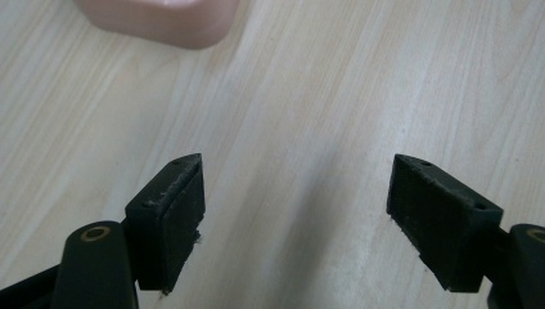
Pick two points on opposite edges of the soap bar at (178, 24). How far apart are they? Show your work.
Actual size ≈ 7.7 cm
Endpoints: (93, 24), (230, 24)
Size in pixels = 230 - 93 = 137 px
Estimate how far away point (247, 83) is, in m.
0.150
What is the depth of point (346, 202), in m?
0.140
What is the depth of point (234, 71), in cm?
15.1
